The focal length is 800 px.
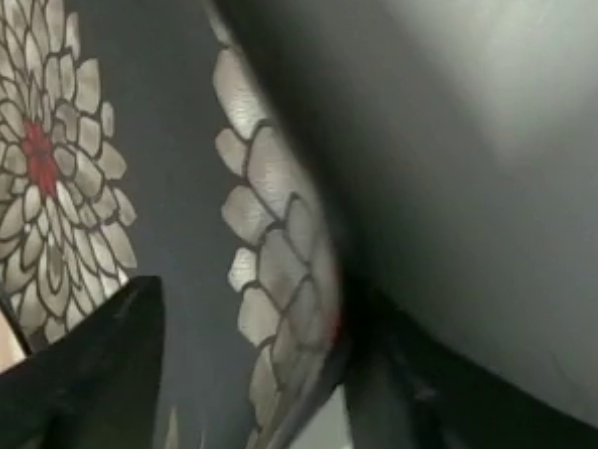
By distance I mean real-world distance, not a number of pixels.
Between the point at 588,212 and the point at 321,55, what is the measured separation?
0.06 m

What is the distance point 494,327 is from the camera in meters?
0.12

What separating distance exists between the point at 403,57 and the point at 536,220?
3.2 centimetres

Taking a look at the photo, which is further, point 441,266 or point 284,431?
point 284,431

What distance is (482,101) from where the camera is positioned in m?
0.11

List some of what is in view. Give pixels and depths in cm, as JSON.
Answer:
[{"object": "floral plate", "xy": [49, 150], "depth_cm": 24.8}]

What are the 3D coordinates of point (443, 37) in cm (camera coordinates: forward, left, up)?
(11.4, -2.1, 2.7)

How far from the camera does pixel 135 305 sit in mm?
126

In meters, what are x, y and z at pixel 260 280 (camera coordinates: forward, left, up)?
(0.153, 0.007, -0.011)

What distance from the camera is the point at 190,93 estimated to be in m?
0.16

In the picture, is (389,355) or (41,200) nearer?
(389,355)

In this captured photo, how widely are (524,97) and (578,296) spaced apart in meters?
0.03

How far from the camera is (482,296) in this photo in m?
0.12

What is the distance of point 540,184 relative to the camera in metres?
0.11

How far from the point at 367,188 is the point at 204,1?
0.151ft

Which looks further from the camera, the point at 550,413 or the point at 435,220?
the point at 435,220

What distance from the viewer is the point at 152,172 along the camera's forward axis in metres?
0.19

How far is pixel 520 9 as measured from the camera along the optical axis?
0.335ft
